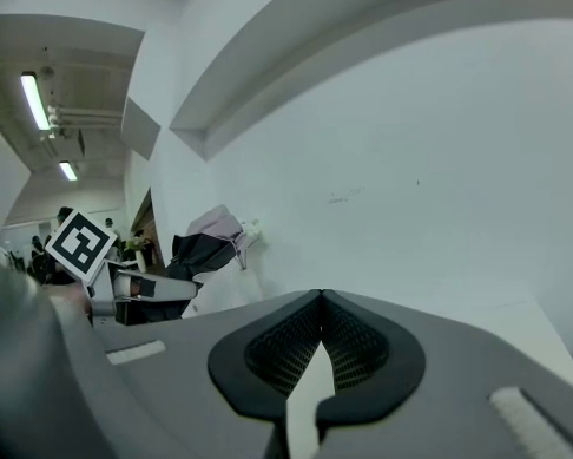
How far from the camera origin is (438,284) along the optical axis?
26.5cm

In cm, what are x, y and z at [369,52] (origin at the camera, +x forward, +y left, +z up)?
(23.3, -15.7, 36.6)

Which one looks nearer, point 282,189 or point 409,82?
point 409,82

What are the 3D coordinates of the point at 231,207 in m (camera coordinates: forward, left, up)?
(0.664, 0.206, 0.080)

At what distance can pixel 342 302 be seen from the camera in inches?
3.60

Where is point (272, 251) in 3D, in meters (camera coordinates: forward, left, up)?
(0.558, 0.042, -0.069)

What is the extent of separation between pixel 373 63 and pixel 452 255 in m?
0.416

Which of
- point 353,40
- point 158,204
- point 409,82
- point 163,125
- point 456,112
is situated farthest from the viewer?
point 158,204

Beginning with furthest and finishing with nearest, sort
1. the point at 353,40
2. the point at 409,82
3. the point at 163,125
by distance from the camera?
the point at 163,125 > the point at 353,40 > the point at 409,82

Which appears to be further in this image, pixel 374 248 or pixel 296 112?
pixel 296 112

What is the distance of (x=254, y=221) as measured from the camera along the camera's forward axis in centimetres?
58.8

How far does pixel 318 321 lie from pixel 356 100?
38.7cm

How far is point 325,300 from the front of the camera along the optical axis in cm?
10.0

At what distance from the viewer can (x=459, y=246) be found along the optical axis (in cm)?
22.7

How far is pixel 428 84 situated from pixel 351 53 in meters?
0.186

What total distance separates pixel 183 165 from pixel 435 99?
84.4 cm

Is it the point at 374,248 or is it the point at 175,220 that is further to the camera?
the point at 175,220

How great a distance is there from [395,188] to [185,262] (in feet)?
1.252

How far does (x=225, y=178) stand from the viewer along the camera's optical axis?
2.156ft

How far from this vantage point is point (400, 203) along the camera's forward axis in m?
0.285

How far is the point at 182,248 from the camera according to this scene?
27.1 cm

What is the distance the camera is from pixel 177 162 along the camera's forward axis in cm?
66.3

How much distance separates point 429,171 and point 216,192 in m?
0.732
